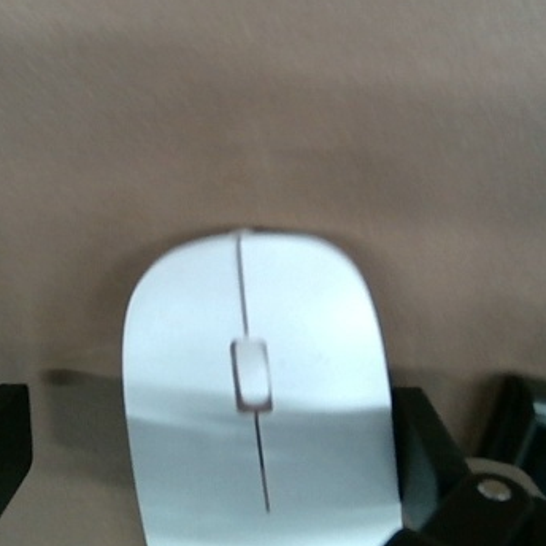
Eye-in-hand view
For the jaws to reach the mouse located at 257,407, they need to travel 1.2 centimetres right, 2.2 centimetres up and 3.8 centimetres back.
